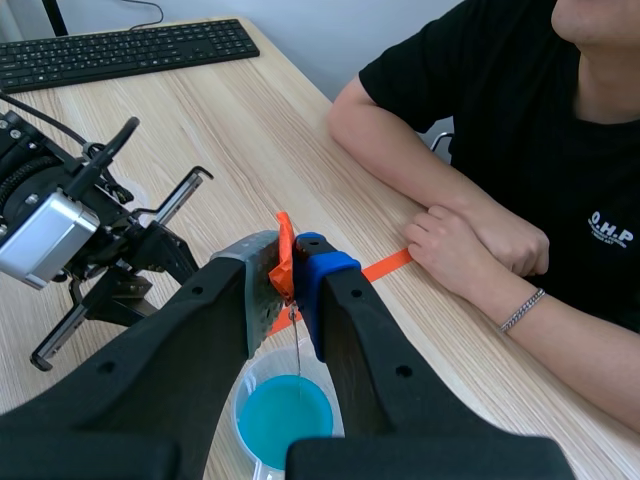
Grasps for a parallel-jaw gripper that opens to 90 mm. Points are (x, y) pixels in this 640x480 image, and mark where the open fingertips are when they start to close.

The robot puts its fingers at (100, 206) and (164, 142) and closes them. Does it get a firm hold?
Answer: Yes

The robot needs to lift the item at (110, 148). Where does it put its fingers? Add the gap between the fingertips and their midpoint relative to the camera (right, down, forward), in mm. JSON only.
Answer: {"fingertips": [[109, 164], [156, 176]], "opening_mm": 30, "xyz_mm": [-119, -42, 240]}

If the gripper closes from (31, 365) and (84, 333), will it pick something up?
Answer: No

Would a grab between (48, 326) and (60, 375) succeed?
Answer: Yes

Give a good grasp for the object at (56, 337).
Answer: [[29, 377], [101, 311]]

